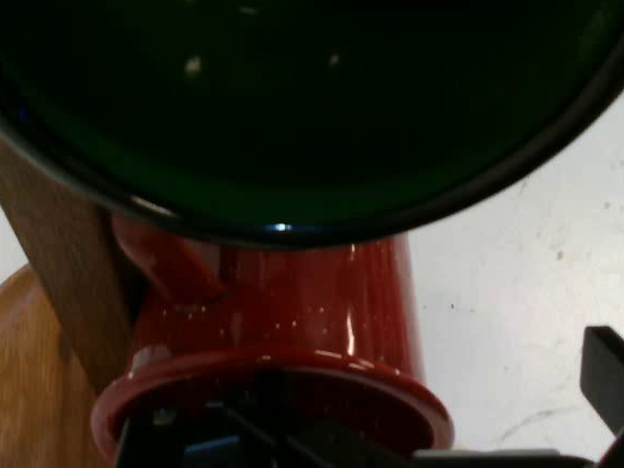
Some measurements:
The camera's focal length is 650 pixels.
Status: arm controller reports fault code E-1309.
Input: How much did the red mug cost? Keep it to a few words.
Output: Can't tell from the photo.
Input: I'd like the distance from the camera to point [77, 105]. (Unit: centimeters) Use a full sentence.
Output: Point [77, 105] has a depth from the camera of 9.3 cm.
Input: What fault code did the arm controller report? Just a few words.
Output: Fault code E-1309.
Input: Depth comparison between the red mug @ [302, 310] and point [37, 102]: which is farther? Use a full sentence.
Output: Of the red mug @ [302, 310] and point [37, 102], the one sitting further away is the red mug @ [302, 310].
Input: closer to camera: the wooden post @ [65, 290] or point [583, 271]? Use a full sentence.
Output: Weighing the wooden post @ [65, 290] against point [583, 271] for camera distance, the nearer is the wooden post @ [65, 290].
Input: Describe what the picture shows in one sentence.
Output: A close-up of a shiny dark green round object with a black rim in front of a red mug, with wooden pieces on the left and a scuffed white surface behind.
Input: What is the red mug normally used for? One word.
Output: Drinking
